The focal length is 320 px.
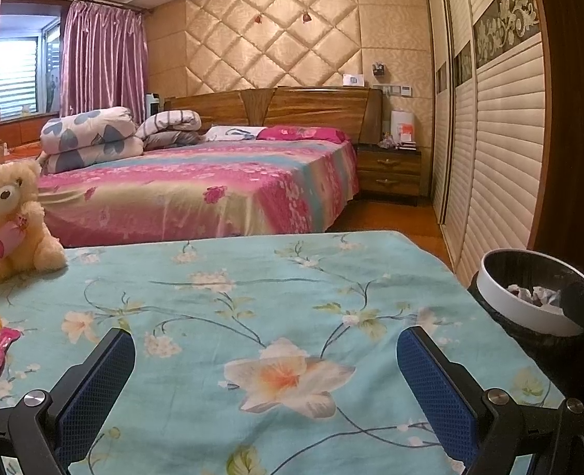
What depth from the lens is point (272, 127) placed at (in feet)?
8.219

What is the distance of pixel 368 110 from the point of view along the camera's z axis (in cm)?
240.0

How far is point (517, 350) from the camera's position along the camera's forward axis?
0.806 ft

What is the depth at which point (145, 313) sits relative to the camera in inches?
14.24

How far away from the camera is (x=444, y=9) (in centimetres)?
138.1

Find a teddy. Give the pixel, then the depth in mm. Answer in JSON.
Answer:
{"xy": [13, 221], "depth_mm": 414}

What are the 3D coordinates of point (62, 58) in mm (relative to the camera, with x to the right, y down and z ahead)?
(-1875, -1525, 1907)

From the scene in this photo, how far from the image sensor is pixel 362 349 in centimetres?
28.5

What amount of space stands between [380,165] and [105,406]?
97.13 inches

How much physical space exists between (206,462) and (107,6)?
11.254ft

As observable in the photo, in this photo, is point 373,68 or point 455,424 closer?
point 455,424

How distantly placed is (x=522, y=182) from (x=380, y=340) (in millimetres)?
640

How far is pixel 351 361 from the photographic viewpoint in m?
0.270

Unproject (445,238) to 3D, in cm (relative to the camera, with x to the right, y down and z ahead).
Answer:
(85.2, 0.3, 166.6)

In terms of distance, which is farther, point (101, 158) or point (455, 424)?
point (101, 158)

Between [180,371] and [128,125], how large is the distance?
1.691 m

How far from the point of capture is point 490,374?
0.227 meters

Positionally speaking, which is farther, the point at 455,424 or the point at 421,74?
the point at 421,74
